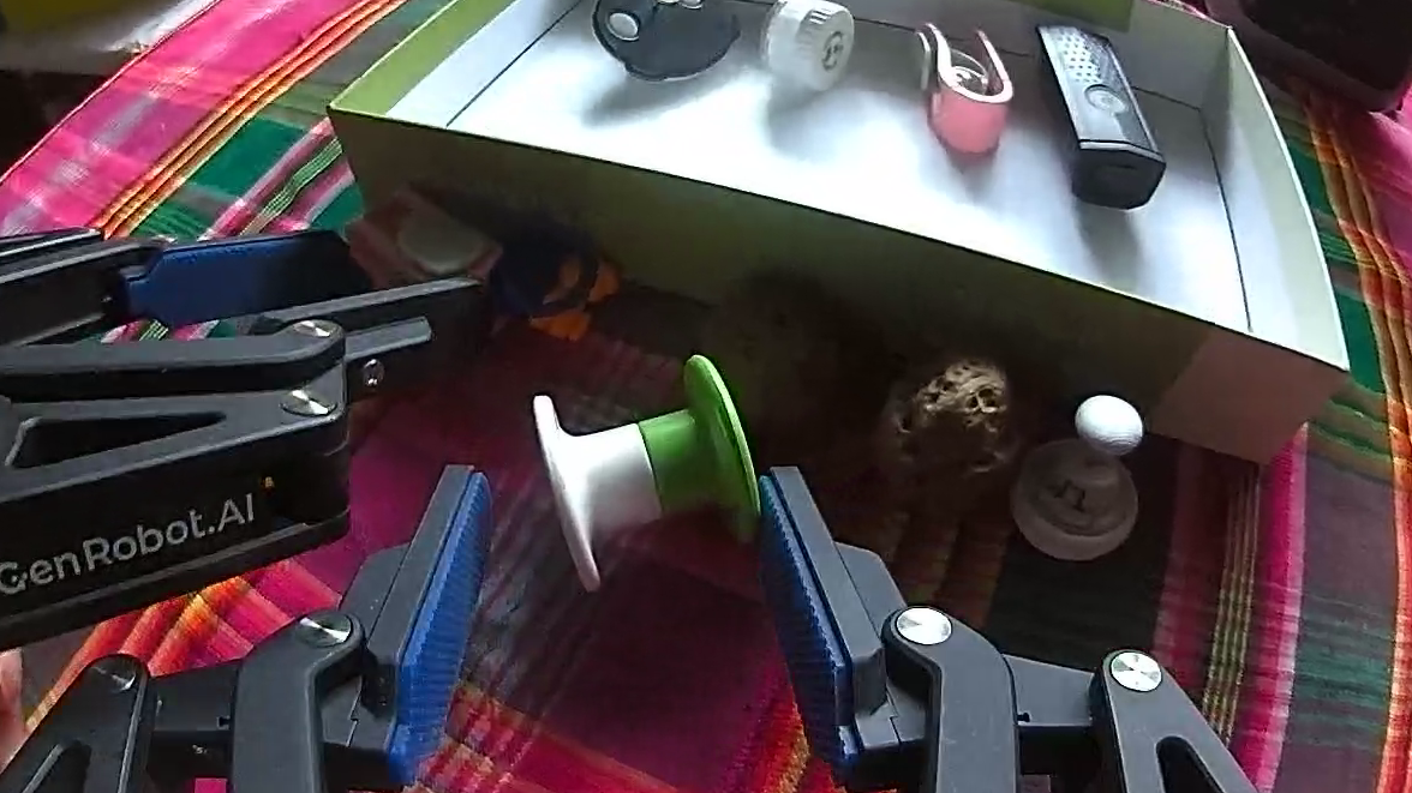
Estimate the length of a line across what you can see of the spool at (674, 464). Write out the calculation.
True span ≈ 2.9 cm
Opposite edges: (554, 496), (746, 446)
Span in the image = √((746 − 554)² + (496 − 446)²) = 198 px
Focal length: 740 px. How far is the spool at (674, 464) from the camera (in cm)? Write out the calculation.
Depth = focal length × true span / span in the image = 740 × 2.9 / 198 = 10.8 cm
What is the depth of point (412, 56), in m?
0.196
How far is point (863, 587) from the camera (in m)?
0.085
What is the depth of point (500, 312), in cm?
15.6
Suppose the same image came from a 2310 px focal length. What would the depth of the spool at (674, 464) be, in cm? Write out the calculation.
Depth = focal length × true span / span in the image = 2310 × 2.9 / 198 = 33.8 cm
